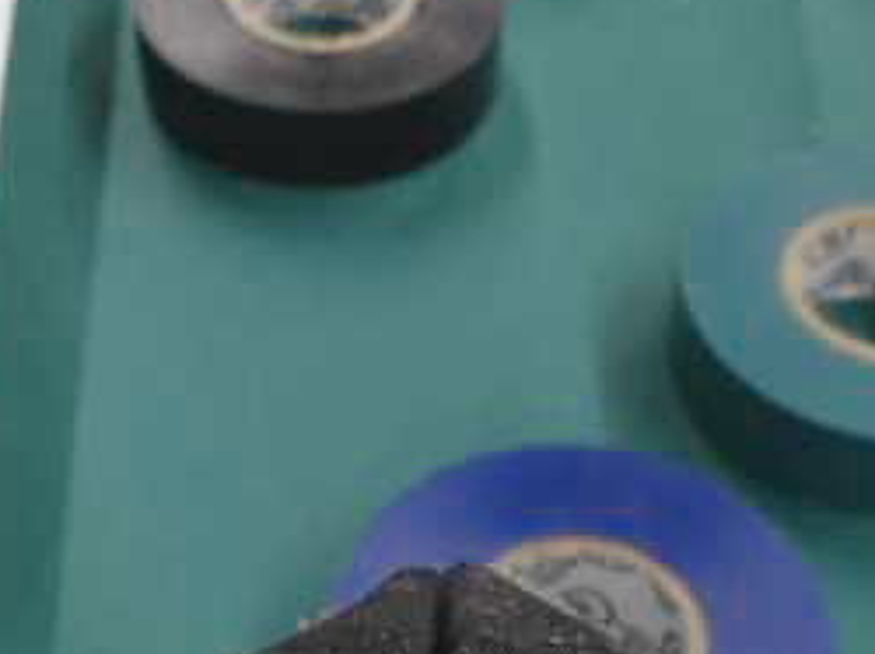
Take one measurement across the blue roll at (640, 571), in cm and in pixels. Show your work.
Actual span ≈ 6.7 cm
Endpoints: (398, 500), (831, 628)
Apparent span = sqrt((831 - 398)^2 + (628 - 500)^2) = 452 px
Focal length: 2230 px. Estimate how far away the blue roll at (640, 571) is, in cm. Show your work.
Distance = focal length * actual span / apparent span = 2230 * 6.7 / 452 = 33.1 cm
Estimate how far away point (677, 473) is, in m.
0.34
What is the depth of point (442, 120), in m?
0.40
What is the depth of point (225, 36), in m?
0.40
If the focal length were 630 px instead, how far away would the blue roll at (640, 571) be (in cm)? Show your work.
Distance = focal length * actual span / apparent span = 630 * 6.7 / 452 = 9.3 cm
